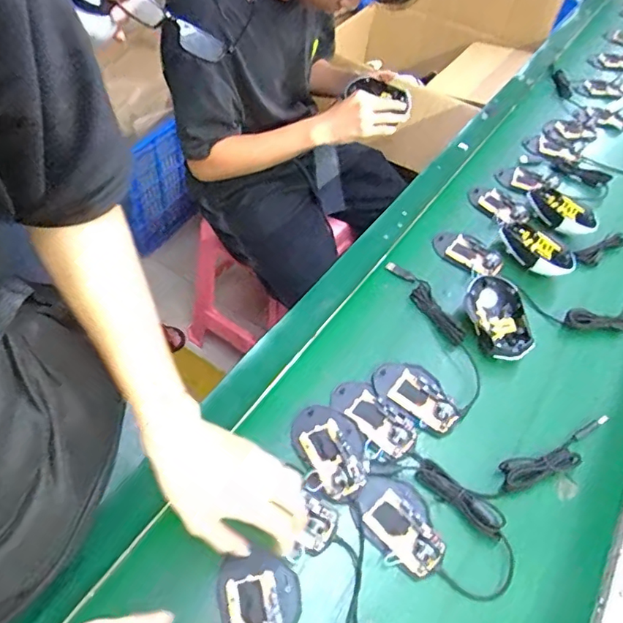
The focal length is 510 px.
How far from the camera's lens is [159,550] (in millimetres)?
506

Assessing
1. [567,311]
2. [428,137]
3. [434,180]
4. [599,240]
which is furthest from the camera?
[428,137]

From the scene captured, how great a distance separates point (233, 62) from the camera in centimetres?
85.1

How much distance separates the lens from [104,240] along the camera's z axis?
38.9 cm

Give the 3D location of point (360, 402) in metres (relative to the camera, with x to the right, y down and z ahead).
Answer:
(0.057, 0.106, 0.600)

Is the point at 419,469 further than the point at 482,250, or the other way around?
the point at 482,250

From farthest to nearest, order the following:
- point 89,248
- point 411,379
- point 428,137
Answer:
point 428,137
point 411,379
point 89,248

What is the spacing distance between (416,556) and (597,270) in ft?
1.723

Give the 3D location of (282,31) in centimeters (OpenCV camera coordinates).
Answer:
(-5.1, -49.7, 91.2)

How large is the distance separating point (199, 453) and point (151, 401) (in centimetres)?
6.0

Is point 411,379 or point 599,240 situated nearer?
point 411,379

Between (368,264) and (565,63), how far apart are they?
0.857 metres

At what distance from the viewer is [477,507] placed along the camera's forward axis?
1.722 ft

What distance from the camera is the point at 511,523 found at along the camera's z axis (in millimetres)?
597

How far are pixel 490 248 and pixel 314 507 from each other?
47.8 cm

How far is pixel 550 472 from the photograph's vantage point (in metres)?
0.561

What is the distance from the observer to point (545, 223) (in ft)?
2.674

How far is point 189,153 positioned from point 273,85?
0.213 metres

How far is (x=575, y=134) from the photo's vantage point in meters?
1.000

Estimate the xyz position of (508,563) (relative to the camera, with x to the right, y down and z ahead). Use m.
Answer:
(0.196, 0.251, 0.511)

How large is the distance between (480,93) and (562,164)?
638 mm

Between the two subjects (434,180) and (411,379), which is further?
(434,180)

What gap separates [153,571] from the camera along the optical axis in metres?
0.492
